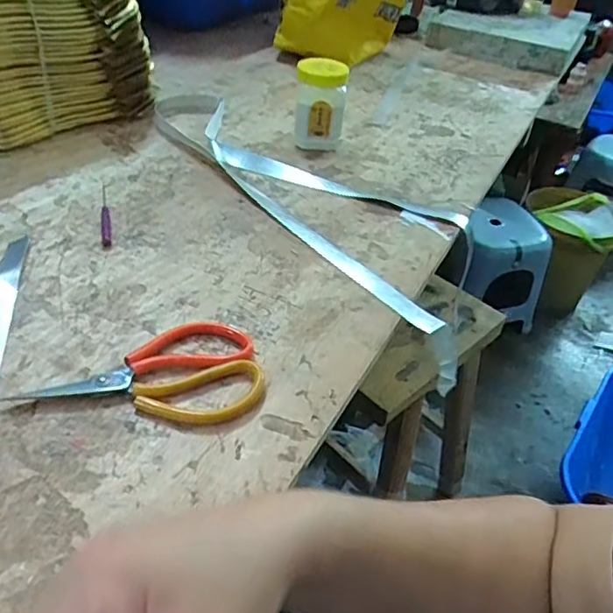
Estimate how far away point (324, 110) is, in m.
0.764
